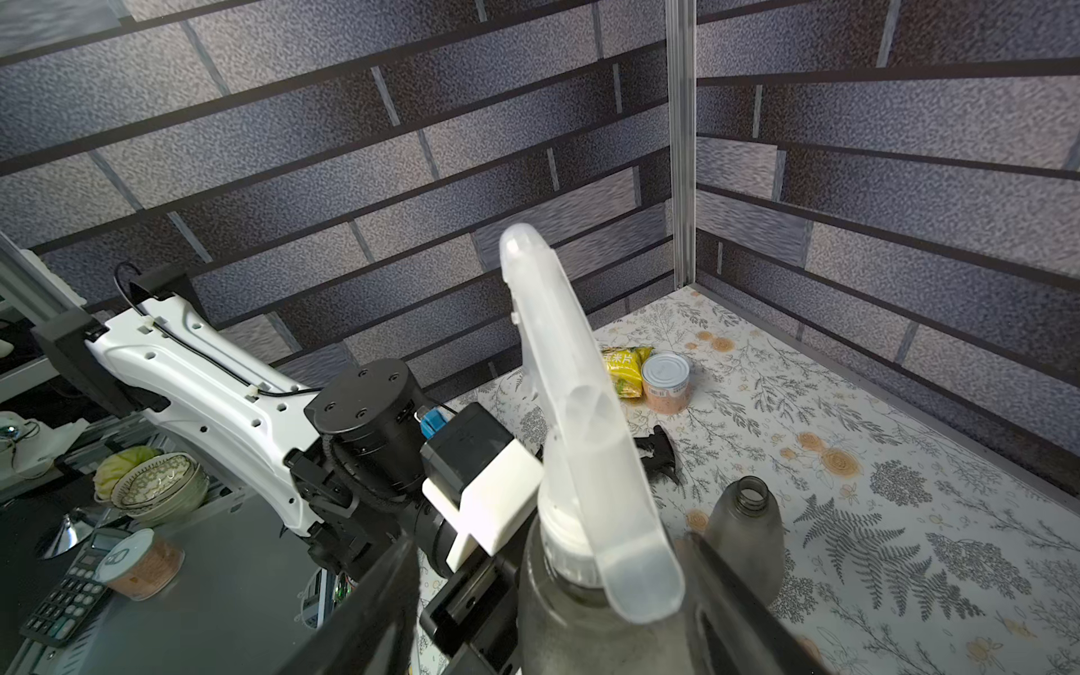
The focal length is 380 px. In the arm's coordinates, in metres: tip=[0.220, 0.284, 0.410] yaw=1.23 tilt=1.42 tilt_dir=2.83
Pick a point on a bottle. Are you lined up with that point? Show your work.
Bottle: pixel (744, 532)
Where the gripper would land if lowered straight down: below the image
Offset right in the image ≈ 0.129 m
Offset up in the image ≈ 0.144 m
Image right, in the arm's axes = (cos(yaw), sin(yaw)) = (cos(1.23), sin(1.23)) = (0.334, 0.942)
Image up, in the arm's axes = (-sin(yaw), cos(yaw)) = (-0.942, 0.334)
Move = offset right × image right + offset up × image up = 0.129 × (0.334, 0.942) + 0.144 × (-0.942, 0.334) = (-0.093, 0.170) m
New position = tip + move = (0.220, 0.284) + (-0.093, 0.170) = (0.127, 0.454) m
Length of the move = √((-0.093)² + 0.170²) = 0.194 m
Lined up (within 0.02 m)? 0.194 ≥ 0.02, so no
